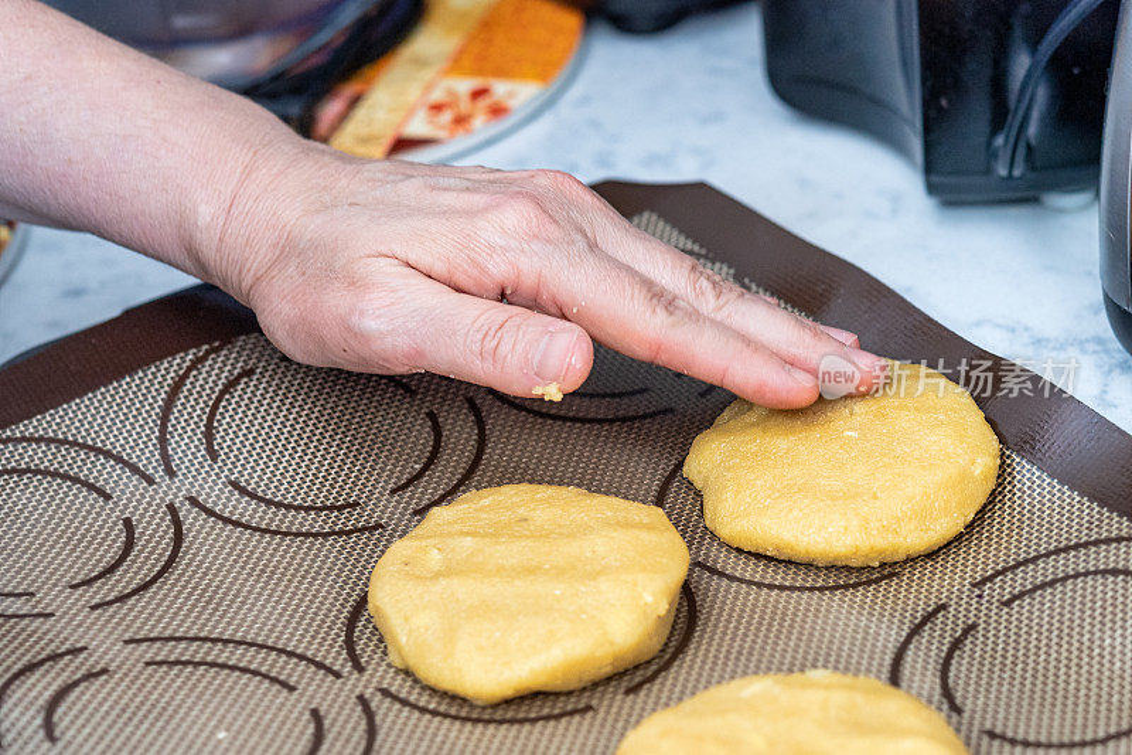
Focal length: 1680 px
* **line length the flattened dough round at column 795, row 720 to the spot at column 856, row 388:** 0.12 m
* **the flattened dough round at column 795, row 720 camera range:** 0.42 m
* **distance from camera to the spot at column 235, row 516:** 0.50 m
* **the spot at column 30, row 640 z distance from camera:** 0.46 m
